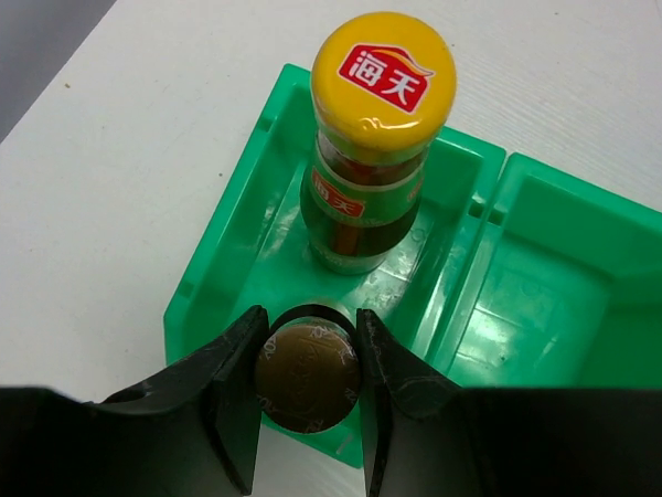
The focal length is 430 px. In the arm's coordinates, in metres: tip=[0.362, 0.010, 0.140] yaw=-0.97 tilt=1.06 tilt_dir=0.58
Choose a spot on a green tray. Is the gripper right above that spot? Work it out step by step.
Green tray: pixel (204, 289)
Spot straight below the gripper: (312, 318)
Error right in the picture ≈ -0.054 m
Error up in the picture ≈ 0.018 m
Picture right, in the arm's axes = (cos(yaw), sin(yaw)) = (cos(-0.97), sin(-0.97)) = (0.565, -0.825)
Picture up, in the arm's axes = (-sin(yaw), cos(yaw)) = (0.825, 0.565)
Move = error right × picture right + error up × picture up = -0.054 × (0.565, -0.825) + 0.018 × (0.825, 0.565) = (-0.016, 0.055) m
Goal = tip + move = (0.362, 0.010) + (-0.016, 0.055) = (0.346, 0.065) m
Distance to move = √((-0.016)² + 0.055²) = 0.057 m
Lined up (within 0.02 m)? 0.057 ≥ 0.02, so no
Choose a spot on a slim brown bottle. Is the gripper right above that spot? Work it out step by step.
Slim brown bottle: pixel (307, 373)
Spot straight below the gripper: (312, 318)
Error right in the picture ≈ -0.001 m
Error up in the picture ≈ -0.016 m
Picture right, in the arm's axes = (cos(yaw), sin(yaw)) = (cos(-0.97), sin(-0.97)) = (0.565, -0.825)
Picture up, in the arm's axes = (-sin(yaw), cos(yaw)) = (0.825, 0.565)
Move = error right × picture right + error up × picture up = -0.001 × (0.565, -0.825) + (-0.016) × (0.825, 0.565) = (-0.014, -0.008) m
Goal = tip + move = (0.362, 0.010) + (-0.014, -0.008) = (0.348, 0.002) m
Distance to move = √((-0.014)² + (-0.008)²) = 0.016 m
Lined up (within 0.02 m)? 0.016 < 0.02, so yes
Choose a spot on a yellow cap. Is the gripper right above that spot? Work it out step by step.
Yellow cap: pixel (381, 122)
Spot straight below the gripper: (312, 318)
Error right in the picture ≈ 0.016 m
Error up in the picture ≈ 0.039 m
Picture right, in the arm's axes = (cos(yaw), sin(yaw)) = (cos(-0.97), sin(-0.97)) = (0.565, -0.825)
Picture up, in the arm's axes = (-sin(yaw), cos(yaw)) = (0.825, 0.565)
Move = error right × picture right + error up × picture up = 0.016 × (0.565, -0.825) + 0.039 × (0.825, 0.565) = (0.041, 0.009) m
Goal = tip + move = (0.362, 0.010) + (0.041, 0.009) = (0.403, 0.019) m
Distance to move = √(0.041² + 0.009²) = 0.042 m
Lined up (within 0.02 m)? 0.042 ≥ 0.02, so no
